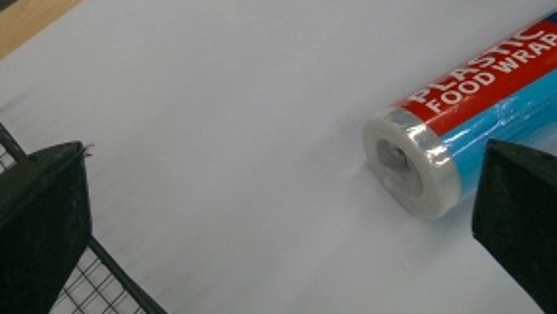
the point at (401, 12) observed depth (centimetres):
31.7
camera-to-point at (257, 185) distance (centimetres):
25.3
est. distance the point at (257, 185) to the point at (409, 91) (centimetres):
11.8
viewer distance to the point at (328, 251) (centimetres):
23.1
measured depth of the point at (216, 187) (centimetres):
25.4
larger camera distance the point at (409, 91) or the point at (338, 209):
point at (409, 91)
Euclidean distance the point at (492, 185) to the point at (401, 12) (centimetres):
25.4
